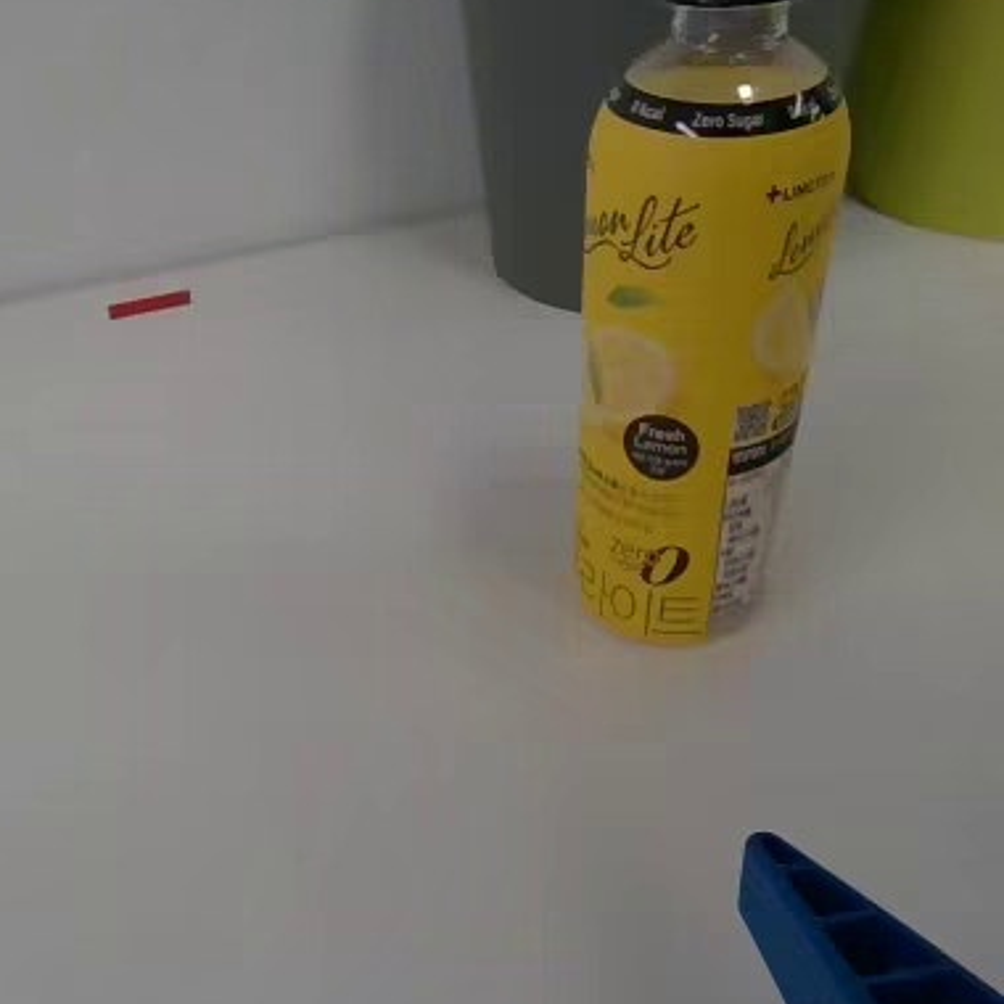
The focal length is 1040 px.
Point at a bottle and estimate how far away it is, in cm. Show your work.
Position in the image: (701, 286)
Endpoints: (584, 251), (827, 265)
Size in pixels = √((827 - 584)² + (265 - 251)²) = 243 px
True size ≈ 6.0 cm
Distance from the camera = focal length · true size / size in pixels = 1040 · 6.0 / 243 = 25.7 cm
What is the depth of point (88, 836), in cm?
30.0
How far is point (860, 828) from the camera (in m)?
0.272
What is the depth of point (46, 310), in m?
0.592
